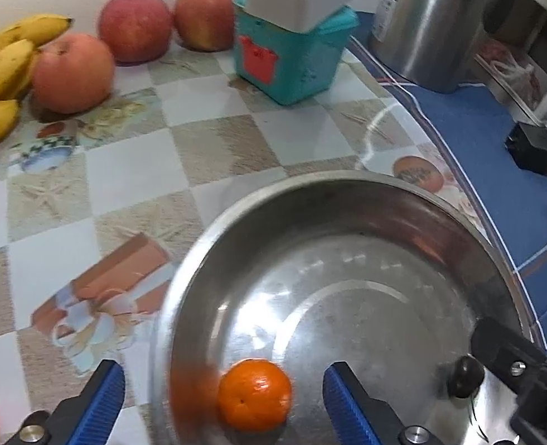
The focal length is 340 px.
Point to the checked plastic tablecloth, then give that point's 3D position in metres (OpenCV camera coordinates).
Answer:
[125,171], at (-0.101, -0.038, 0.222)

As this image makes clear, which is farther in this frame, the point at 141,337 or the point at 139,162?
the point at 139,162

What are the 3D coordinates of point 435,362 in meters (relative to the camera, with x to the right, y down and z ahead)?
(0.109, 0.085, 0.191)

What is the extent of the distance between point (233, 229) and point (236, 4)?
182 millimetres

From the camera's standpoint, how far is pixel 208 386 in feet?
0.518

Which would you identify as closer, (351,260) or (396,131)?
(351,260)

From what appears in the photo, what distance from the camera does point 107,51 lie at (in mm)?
232

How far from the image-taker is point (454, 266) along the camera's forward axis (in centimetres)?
21.5

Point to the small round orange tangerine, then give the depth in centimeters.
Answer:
(255, 395), 13.9 centimeters

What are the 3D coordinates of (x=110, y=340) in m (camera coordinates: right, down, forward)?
(-0.090, 0.064, 0.166)

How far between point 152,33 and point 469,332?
35.2 cm

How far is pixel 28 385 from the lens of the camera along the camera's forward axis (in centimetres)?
14.2

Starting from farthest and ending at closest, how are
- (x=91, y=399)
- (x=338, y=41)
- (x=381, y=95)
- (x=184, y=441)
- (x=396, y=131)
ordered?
(x=381, y=95), (x=396, y=131), (x=338, y=41), (x=184, y=441), (x=91, y=399)

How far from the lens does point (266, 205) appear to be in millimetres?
189

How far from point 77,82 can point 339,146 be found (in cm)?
21.0

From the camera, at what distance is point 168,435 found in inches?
4.79

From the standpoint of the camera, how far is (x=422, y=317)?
0.205 metres

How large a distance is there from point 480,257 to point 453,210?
37 millimetres

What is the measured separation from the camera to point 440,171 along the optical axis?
274 millimetres
